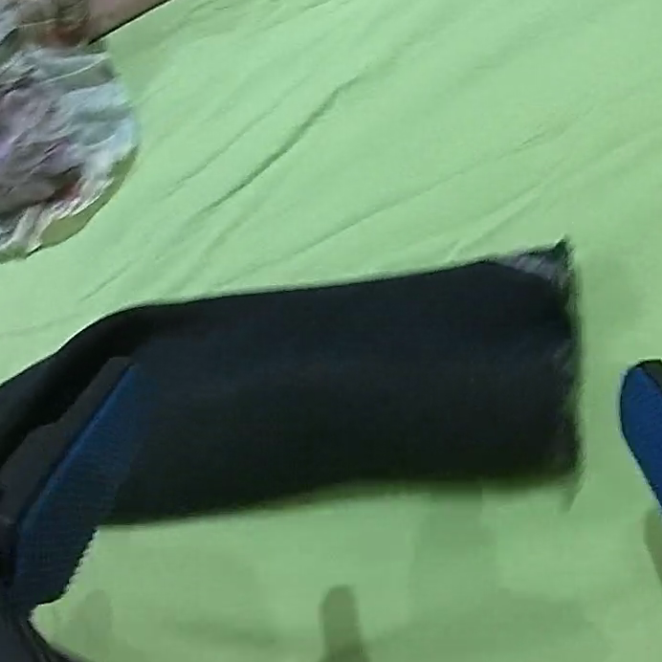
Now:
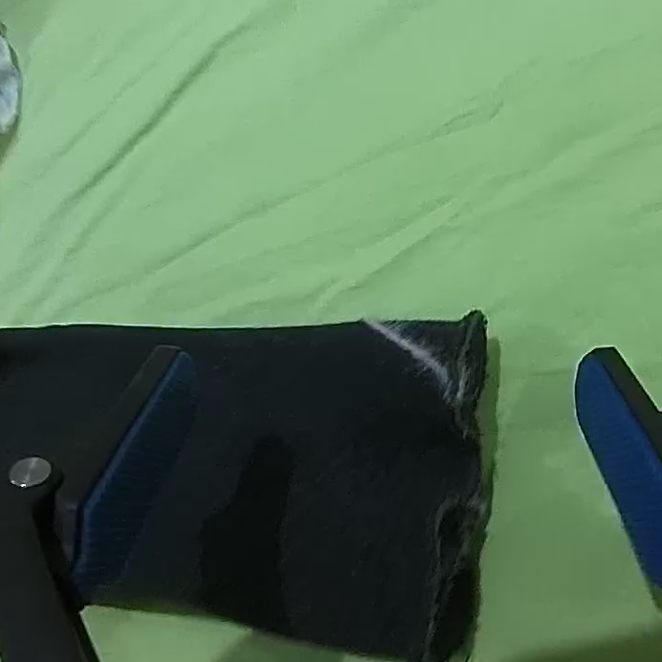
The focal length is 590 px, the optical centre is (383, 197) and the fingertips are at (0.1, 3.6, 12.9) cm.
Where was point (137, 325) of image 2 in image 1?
[295, 288]
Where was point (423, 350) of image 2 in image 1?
[532, 265]
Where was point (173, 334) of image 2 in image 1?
[334, 284]
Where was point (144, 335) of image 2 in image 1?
[303, 295]
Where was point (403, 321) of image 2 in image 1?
[516, 252]
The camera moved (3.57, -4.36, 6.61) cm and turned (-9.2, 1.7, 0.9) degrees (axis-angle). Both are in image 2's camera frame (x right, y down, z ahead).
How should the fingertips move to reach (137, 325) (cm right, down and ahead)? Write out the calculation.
Same point in image 1: (295, 288)
Lens distortion: too large to triangulate
Estimated depth: about 18.2 cm
Right of the camera: about -8.3 cm
Down from the camera: about 4.3 cm
From the fingertips = (right, down, depth) - fingertips = (-8.3, 4.3, 18.2) - (0.1, 3.6, 12.9) = (-8.4, 0.7, 5.3) cm
Would the fingertips close on that exact spot? no
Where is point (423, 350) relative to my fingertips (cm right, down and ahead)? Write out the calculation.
Same point in image 1: (532, 265)
Lens distortion: small
Corrected for the turn = (532, 265) rotated by (9.2, -1.7, -0.9) degrees = (513, 168)
Disparity in y = 168 - 350 = -182 px
Pixels from centre = 168 - 197 = -29 px
Depth = (focal length * move down - pixels from centre * move ahead) / disparity = (590 * (-4.36) - (-29) * 6.61) / (-182) = (-2572.4 - (-191.69)) / (-182) = -2380.71 / (-182) = 13.1 cm
Right of the camera = (x - centre x) * depth / focal length = (423 - 383) * 13.1 / 590 = 0.9 cm
Down from the camera = (y - centre y) * depth / focal length = (350 - 197) * 13.1 / 590 = 3.4 cm
From the fingertips = (right, down, depth) - fingertips = (0.9, 3.4, 13.1) - (0.1, 3.6, 12.9) = (0.8, -0.2, 0.2) cm
Would the fingertips close on that exact spot? yes
